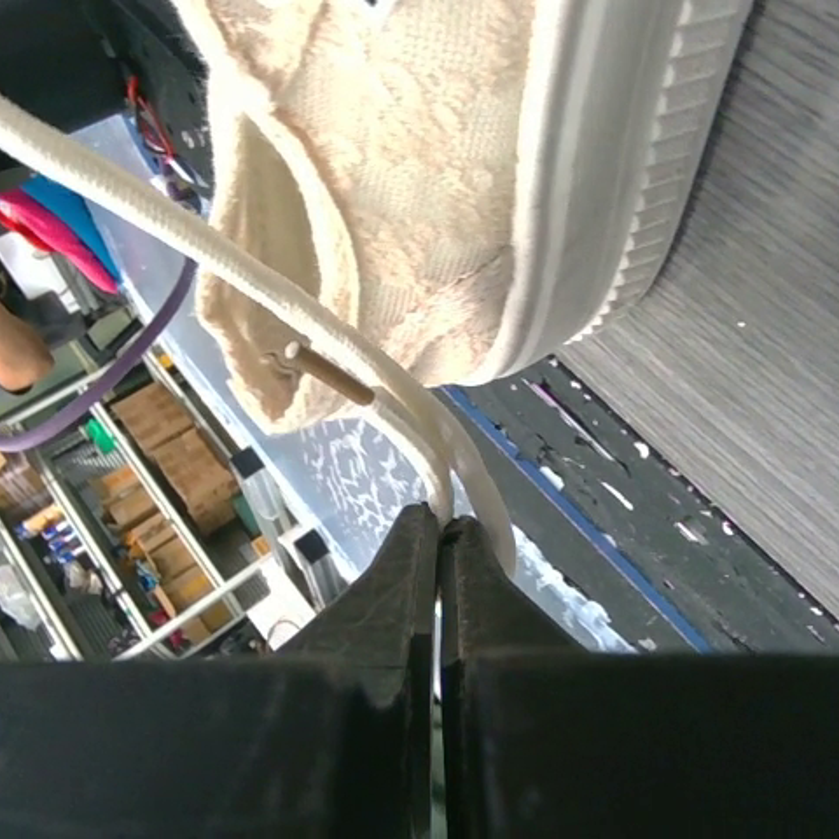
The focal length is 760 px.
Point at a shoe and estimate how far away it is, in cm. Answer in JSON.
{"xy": [458, 140], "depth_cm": 10.7}
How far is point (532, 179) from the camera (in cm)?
11.4
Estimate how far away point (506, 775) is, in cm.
3.3
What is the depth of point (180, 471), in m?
3.656
